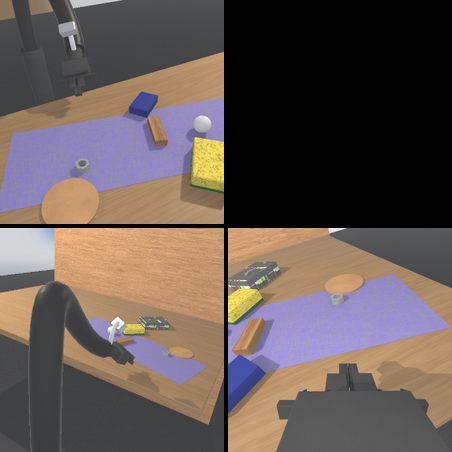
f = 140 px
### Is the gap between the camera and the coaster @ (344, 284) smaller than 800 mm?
Yep.

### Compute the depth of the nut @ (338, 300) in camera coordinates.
312 mm.

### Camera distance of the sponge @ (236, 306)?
326 mm.

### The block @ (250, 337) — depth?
264 mm.

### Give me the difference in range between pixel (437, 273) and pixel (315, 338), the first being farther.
1492 mm.

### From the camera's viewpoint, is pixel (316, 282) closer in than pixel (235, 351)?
Nope.

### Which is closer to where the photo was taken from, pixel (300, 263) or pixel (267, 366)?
Pixel (267, 366).

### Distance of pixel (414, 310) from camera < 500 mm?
Yep.

